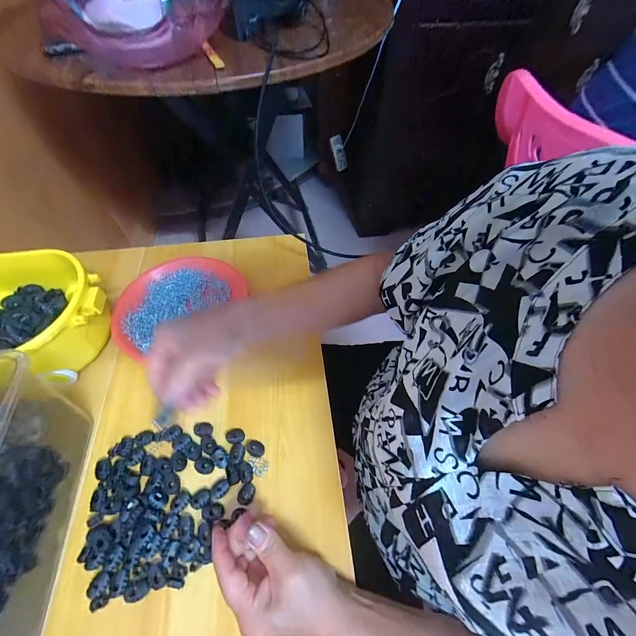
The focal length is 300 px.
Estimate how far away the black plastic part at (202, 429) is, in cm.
37.3
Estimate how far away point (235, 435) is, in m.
0.366
